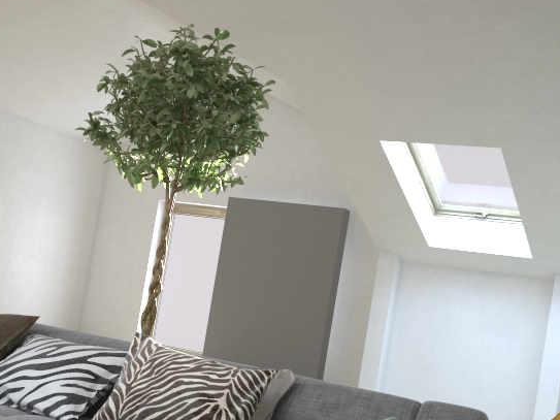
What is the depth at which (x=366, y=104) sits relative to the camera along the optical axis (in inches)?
296

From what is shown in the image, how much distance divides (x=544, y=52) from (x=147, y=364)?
4.36m

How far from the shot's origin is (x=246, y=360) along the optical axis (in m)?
11.1

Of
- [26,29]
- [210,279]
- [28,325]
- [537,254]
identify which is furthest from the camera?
[210,279]

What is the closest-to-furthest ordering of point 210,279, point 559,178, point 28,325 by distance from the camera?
1. point 28,325
2. point 559,178
3. point 210,279

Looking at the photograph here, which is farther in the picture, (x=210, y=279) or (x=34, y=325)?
(x=210, y=279)

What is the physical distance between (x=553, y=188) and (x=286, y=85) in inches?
95.3

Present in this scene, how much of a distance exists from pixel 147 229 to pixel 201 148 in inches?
351

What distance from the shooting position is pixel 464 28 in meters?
6.35

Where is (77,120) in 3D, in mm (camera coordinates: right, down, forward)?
(-2598, -1144, 11853)

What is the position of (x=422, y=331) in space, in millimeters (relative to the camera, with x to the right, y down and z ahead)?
(1506, 1290, 9634)

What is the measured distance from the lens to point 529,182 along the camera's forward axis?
25.4 feet

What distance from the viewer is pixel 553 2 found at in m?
5.88

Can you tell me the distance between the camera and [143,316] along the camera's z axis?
386cm

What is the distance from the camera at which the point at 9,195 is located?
1140 cm

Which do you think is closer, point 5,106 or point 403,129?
point 403,129

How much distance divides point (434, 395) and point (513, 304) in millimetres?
1242

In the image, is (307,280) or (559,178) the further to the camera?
(307,280)

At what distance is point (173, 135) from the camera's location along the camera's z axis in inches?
143

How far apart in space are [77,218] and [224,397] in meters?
10.2

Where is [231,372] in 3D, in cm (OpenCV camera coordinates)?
(-15, 50, 278)

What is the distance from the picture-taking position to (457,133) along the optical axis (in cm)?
746

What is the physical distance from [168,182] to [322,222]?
23.3 feet
